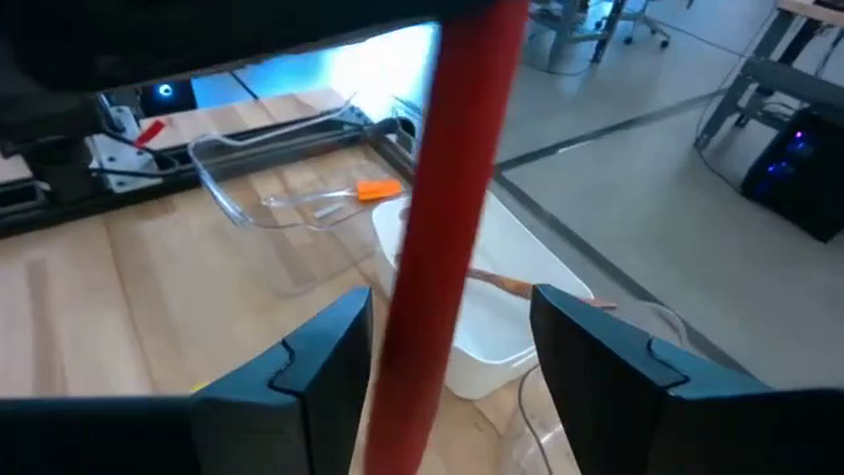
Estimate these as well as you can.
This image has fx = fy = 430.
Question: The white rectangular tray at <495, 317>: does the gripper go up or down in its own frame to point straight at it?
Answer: down

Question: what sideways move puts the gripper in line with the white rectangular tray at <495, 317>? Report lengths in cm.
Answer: 6.7 centimeters to the right

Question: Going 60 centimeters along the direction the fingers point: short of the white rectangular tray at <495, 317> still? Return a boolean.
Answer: false

